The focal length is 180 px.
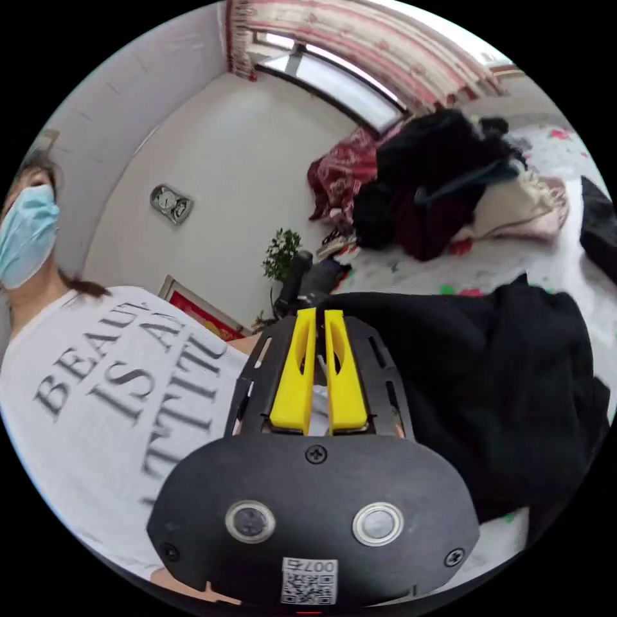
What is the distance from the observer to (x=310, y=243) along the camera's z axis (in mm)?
1923

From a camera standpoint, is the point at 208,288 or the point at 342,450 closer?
the point at 342,450

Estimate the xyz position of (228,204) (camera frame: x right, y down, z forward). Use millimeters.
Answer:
(-883, -1199, 1623)

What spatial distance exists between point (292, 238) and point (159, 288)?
5.797 feet

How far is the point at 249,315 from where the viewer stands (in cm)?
205.0

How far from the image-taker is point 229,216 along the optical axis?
1.673 meters

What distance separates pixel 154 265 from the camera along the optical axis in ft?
5.373

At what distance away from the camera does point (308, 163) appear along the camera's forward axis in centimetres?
162.1

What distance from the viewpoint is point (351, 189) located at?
4.374 feet

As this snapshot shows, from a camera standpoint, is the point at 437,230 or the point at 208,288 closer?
the point at 437,230

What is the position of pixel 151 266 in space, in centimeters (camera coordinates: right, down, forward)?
(-191.7, -58.7, 163.0)

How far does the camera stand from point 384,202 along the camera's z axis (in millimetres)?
700

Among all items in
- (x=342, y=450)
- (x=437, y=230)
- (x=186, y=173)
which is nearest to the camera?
(x=342, y=450)

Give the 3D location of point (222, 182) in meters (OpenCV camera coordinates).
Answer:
(-0.962, -1.447, 1.518)

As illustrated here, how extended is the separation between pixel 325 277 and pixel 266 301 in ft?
3.727

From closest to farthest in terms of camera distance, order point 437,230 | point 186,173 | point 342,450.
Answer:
point 342,450 < point 437,230 < point 186,173

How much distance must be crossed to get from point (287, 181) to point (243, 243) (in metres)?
0.845

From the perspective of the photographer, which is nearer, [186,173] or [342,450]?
[342,450]

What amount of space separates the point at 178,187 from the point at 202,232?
66.4 centimetres

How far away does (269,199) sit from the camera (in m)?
1.696

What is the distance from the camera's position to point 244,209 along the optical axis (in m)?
1.681

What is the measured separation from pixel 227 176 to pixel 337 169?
1.190m

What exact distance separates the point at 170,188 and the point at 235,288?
147.5 cm
